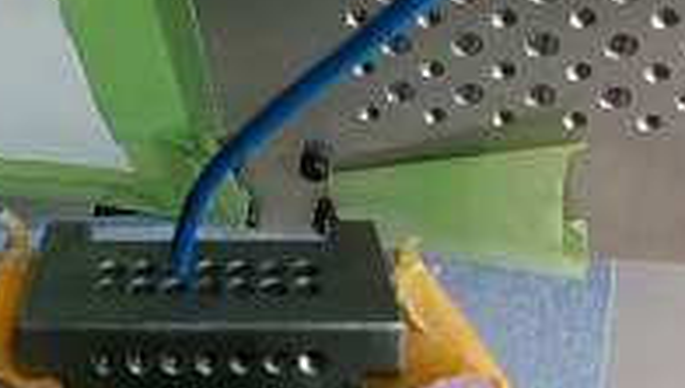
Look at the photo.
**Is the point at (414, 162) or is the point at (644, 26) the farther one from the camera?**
I'd go with the point at (414, 162).

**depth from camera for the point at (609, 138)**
33.4 centimetres from the camera.

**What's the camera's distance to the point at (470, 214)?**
Roughly 35.7 centimetres.

